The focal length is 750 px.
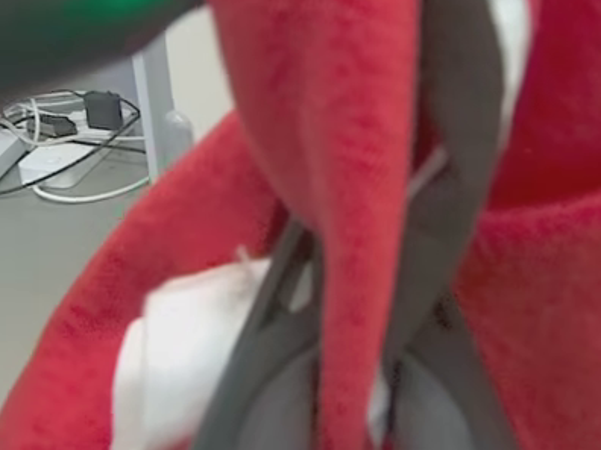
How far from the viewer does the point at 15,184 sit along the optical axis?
121.0cm

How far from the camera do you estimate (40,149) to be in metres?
1.281

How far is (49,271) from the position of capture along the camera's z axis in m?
1.023

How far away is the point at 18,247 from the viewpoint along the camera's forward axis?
107.2cm
